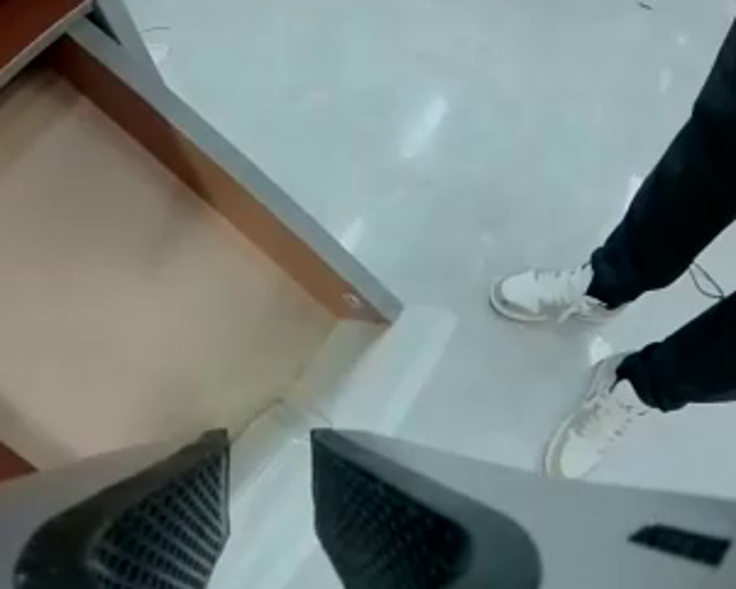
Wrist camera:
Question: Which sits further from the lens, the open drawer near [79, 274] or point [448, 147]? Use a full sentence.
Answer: Between point [448, 147] and the open drawer near [79, 274], the more distant from the lens is point [448, 147].

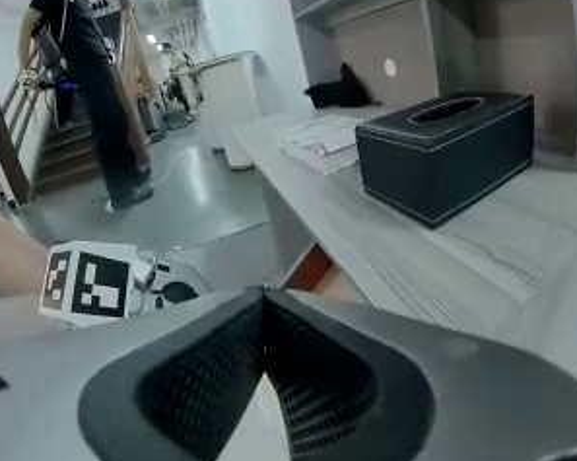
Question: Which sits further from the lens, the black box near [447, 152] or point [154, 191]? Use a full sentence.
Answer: Between point [154, 191] and the black box near [447, 152], the more distant from the lens is point [154, 191].

